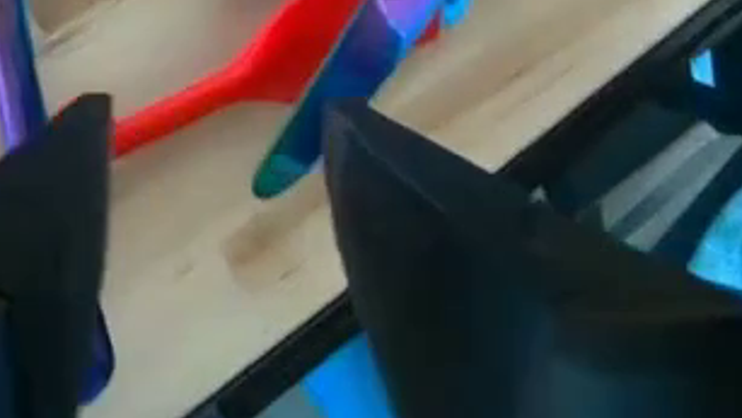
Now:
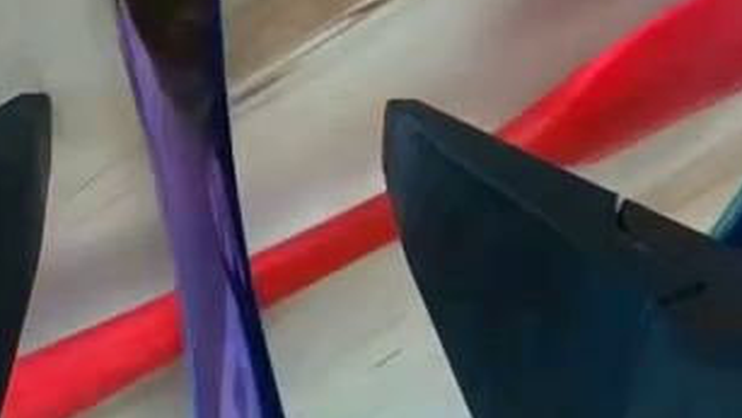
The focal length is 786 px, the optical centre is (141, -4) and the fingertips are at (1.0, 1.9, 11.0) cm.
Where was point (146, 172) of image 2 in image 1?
out of view
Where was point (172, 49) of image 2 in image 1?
out of view
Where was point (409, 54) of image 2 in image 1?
[159, 21]
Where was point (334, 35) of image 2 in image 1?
[110, 7]
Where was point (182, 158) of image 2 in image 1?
[9, 68]
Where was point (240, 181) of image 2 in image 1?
[45, 92]
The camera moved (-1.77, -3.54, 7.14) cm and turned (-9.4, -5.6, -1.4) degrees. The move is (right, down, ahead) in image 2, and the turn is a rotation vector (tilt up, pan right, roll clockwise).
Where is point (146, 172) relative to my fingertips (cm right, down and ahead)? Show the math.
In image 1: out of view, so can't triangulate
Depth by eye ≈ 12.1 cm
Right of the camera = (x - centre x) × depth / focal length = (146 - 141) × 12.1 / 786 = 0.1 cm
Down from the camera = (y - centre y) × depth / focal length = (172 - (-4)) × 12.1 / 786 = 2.7 cm
From the fingertips = (right, down, depth) - fingertips = (0.1, 2.7, 12.1) - (1.0, 1.9, 11.0) = (-0.9, 0.8, 1.1) cm
Between the fingers? maybe
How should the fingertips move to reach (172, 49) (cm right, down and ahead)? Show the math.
In image 1: out of view, so can't triangulate
Depth by eye ≈ 10.0 cm
Right of the camera = (x - centre x) × depth / focal length = (172 - 141) × 10.0 / 786 = 0.4 cm
Down from the camera = (y - centre y) × depth / focal length = (49 - (-4)) × 10.0 / 786 = 0.7 cm
From the fingertips = (right, down, depth) - fingertips = (0.4, 0.7, 10.0) - (1.0, 1.9, 11.0) = (-0.6, -1.2, -1.0) cm
Between the fingers? maybe
